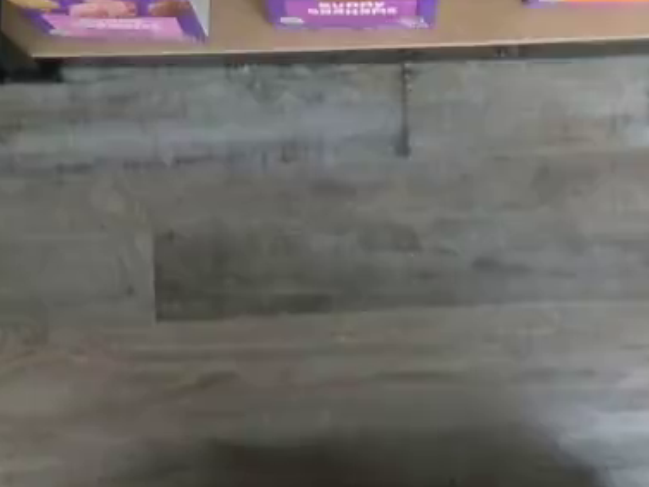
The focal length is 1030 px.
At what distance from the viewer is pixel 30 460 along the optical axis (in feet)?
3.12

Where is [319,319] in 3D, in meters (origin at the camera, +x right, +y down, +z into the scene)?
(-0.005, 0.070, 0.953)

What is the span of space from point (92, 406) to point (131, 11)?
36.2cm

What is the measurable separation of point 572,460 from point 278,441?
26.8 centimetres

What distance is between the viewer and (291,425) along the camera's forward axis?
3.093ft

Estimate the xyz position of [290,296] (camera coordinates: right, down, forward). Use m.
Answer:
(-0.032, 0.049, 0.957)

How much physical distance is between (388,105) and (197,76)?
18.2 cm

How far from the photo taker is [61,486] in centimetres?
94.6

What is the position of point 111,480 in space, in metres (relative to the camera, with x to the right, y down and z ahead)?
(-0.195, 0.217, 0.944)

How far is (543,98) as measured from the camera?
969mm

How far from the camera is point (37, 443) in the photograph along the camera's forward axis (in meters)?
0.95

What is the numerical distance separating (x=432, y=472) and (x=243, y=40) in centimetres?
42.0

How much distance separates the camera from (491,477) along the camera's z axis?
930 mm

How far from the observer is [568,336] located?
0.94m

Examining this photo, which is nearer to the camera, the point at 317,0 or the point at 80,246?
the point at 317,0

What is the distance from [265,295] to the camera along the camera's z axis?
3.144ft

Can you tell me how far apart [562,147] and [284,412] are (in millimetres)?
354

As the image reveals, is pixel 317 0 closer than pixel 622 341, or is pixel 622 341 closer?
pixel 317 0

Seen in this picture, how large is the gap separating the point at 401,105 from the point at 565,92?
0.498 ft

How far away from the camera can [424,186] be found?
0.96 metres

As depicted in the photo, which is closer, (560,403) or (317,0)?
(317,0)
